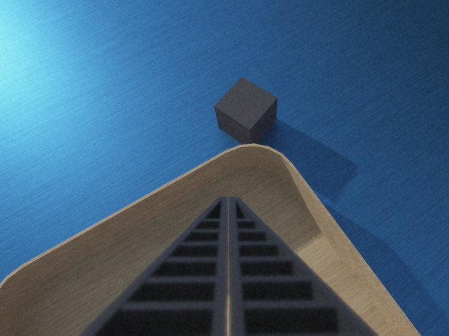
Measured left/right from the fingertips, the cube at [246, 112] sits 0.6 inches to the right.
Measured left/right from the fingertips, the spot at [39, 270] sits 5.9 inches to the left.
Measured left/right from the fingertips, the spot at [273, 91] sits 2.0 inches to the right.
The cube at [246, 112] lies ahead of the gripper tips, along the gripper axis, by 7.4 inches.
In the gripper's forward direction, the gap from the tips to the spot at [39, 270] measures 5.5 inches.
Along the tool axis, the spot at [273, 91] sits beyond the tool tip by 9.9 inches.
